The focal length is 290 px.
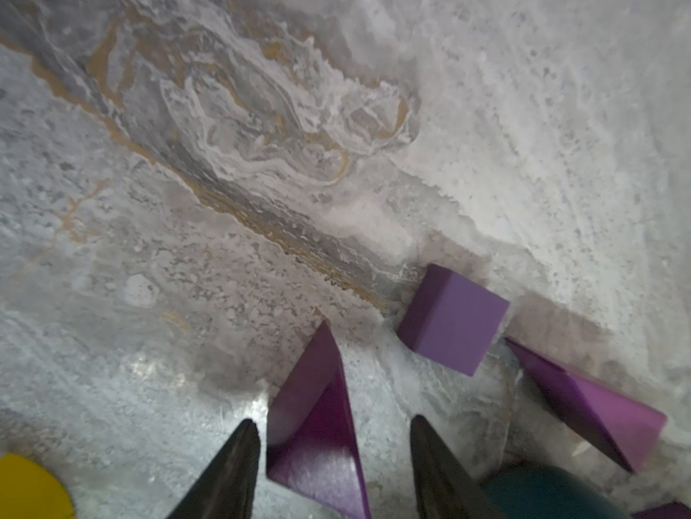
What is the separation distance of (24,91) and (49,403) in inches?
3.47

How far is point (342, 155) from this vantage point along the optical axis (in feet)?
0.324

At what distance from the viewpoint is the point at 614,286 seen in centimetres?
13.7

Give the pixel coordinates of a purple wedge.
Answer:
(312, 417)

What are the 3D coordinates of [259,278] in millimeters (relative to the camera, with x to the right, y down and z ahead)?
(-30, 6, 99)

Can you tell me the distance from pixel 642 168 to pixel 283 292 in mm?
158

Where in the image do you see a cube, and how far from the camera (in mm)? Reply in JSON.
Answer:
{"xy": [452, 319], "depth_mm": 103}

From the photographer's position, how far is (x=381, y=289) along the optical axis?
11.0 cm

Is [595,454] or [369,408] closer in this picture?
[369,408]

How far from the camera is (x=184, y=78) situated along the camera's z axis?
0.085 metres

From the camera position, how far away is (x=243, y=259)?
0.318ft

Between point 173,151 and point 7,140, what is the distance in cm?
4.2

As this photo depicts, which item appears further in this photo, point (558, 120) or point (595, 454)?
point (595, 454)

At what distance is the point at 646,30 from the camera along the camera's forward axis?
118 mm

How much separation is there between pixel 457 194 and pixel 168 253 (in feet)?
0.338

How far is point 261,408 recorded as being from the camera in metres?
0.107

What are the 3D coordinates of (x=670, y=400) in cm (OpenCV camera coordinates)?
(17.2, 7.0, 16.0)

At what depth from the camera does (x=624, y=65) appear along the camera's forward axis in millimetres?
119
